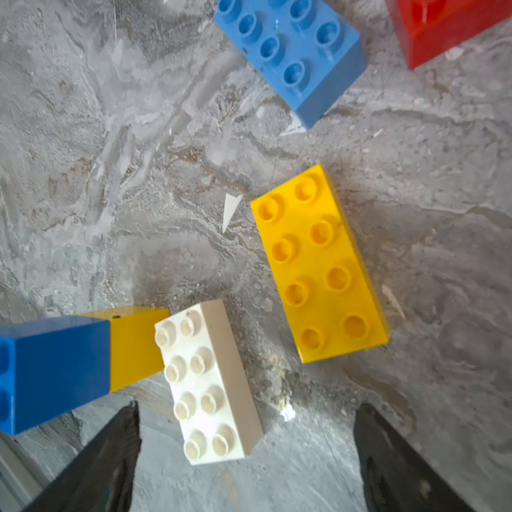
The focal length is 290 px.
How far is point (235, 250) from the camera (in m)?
0.15
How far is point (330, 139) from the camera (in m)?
0.13
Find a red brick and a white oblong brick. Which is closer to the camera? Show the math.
Red brick: at (443, 27), depth ≈ 9.5 cm
White oblong brick: at (208, 383), depth ≈ 13.0 cm
Depths: 9.5 < 13.0
Answer: red brick
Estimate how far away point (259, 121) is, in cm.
14.4
